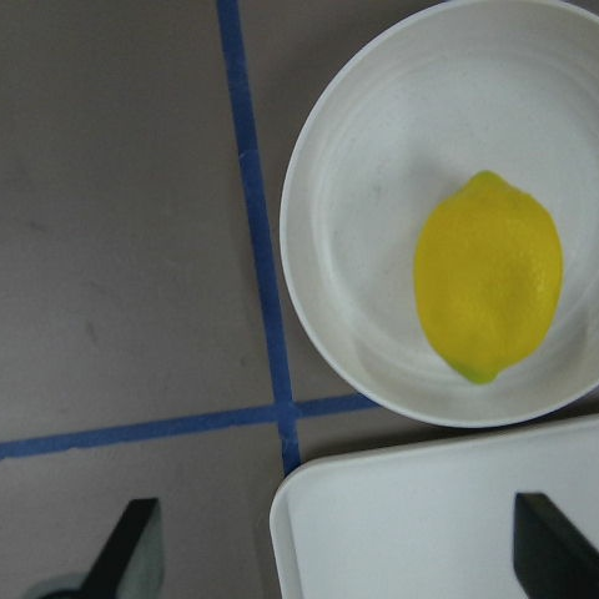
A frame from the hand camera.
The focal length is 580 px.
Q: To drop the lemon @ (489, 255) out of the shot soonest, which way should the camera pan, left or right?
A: left
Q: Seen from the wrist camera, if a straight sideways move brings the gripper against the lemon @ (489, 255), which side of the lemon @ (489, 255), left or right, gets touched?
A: left
